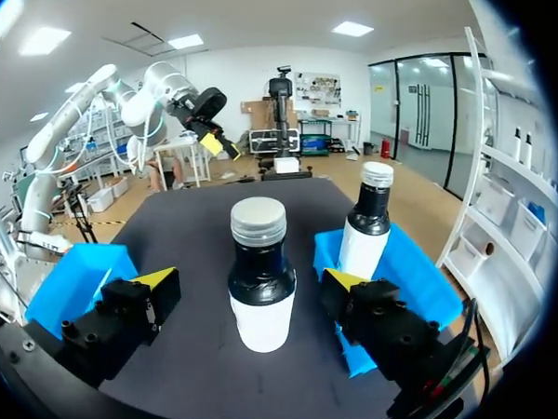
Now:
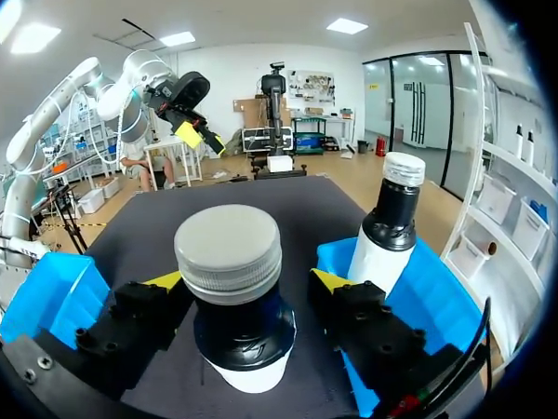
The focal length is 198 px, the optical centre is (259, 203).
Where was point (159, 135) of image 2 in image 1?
[168, 136]
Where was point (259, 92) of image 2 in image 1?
[267, 95]
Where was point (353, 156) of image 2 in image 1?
[359, 158]
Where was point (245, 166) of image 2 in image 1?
[253, 167]
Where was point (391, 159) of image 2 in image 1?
[366, 168]
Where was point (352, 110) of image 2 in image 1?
[357, 112]
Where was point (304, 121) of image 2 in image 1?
[310, 123]
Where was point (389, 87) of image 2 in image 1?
[394, 89]
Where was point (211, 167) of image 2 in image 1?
[219, 167]
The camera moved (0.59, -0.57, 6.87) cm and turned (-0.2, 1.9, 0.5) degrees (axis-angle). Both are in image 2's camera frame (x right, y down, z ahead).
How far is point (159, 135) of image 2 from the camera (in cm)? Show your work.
In image 1: (168, 136)
Lens distortion: too large to triangulate
Depth by eye ~ 387.2 cm
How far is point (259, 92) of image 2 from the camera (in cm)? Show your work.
In image 1: (267, 95)
Lens distortion: too large to triangulate
Depth by eye ~ 376.9 cm
